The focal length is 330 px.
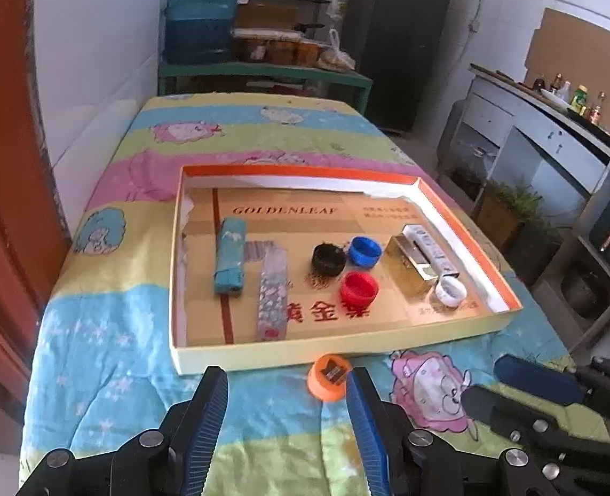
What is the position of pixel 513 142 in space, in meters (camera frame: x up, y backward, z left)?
(0.520, -1.265, -0.971)

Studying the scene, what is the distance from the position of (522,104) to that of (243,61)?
116.9cm

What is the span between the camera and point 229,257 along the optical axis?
0.26 m

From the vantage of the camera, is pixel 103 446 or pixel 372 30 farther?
pixel 372 30

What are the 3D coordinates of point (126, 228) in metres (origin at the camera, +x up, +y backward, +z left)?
(0.023, -0.289, 0.173)

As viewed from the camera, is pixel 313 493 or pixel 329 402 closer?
pixel 313 493

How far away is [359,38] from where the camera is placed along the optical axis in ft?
6.30

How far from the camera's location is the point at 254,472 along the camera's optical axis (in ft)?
0.50

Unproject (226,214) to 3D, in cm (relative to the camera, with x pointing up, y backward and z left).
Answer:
(3.5, -33.0, 8.0)

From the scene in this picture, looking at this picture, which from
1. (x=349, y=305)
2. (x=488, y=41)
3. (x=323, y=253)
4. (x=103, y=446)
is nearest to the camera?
(x=103, y=446)

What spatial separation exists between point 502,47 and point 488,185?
3.831ft

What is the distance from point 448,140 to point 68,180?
1.96m

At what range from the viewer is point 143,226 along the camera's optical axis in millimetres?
295

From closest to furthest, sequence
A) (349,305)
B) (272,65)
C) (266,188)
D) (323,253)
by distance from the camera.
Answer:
(349,305) < (323,253) < (266,188) < (272,65)

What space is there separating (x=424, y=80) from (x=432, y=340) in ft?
8.20

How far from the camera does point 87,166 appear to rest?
0.32 m

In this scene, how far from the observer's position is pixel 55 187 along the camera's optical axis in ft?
0.76

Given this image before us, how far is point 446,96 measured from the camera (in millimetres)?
2169

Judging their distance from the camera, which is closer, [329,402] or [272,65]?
[329,402]

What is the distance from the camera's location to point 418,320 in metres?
0.27

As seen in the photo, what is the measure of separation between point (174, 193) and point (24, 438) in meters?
0.29

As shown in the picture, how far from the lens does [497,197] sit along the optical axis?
1.33 m

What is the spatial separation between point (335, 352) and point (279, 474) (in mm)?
89
